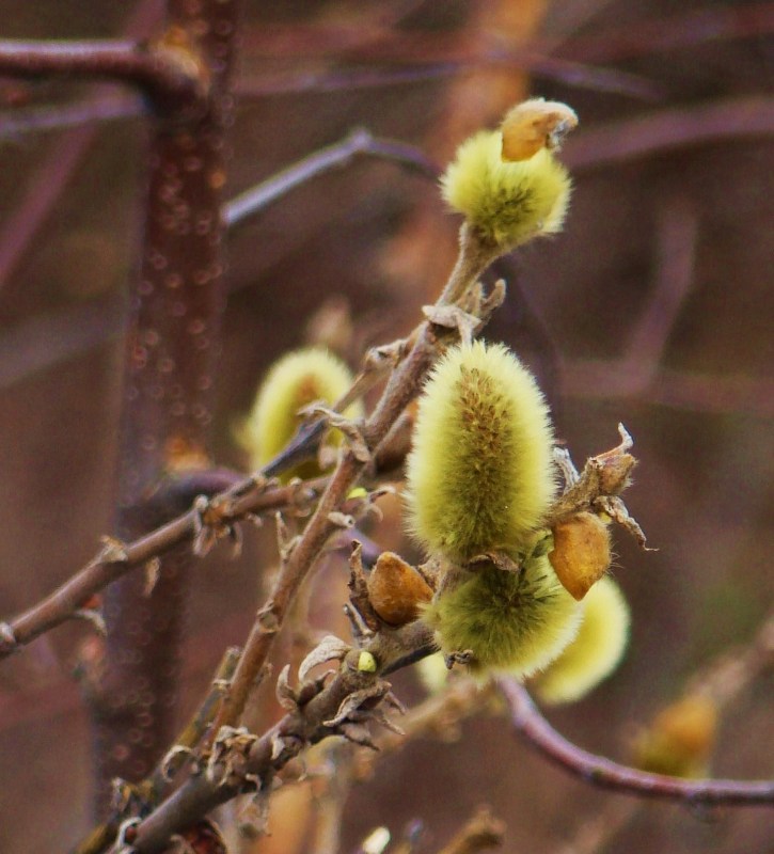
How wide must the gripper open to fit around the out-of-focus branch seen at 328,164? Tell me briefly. It measures about 4 mm.
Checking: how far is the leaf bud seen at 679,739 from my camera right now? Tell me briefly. The depth is 292 mm.
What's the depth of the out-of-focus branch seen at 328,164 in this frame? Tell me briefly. Somewhere near 250 mm.
